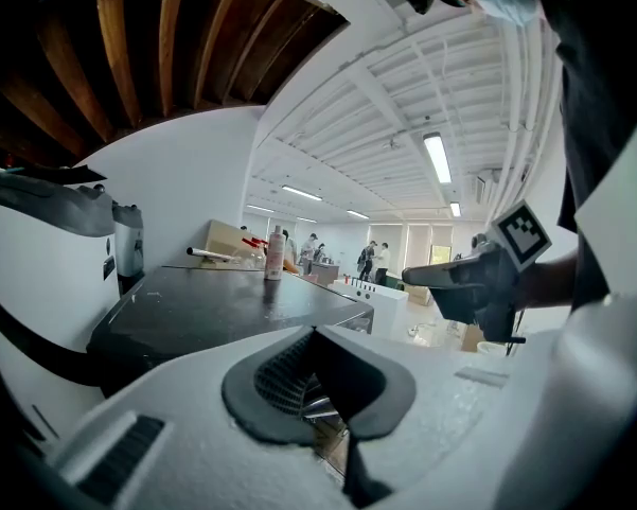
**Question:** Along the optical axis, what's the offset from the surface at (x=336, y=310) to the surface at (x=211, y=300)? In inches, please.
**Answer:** Close to -2.9 in.

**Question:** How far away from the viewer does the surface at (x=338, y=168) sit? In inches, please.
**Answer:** 120.1 in, roughly.

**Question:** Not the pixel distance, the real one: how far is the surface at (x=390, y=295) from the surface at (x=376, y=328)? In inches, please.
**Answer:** Straight line: 25.2 in.

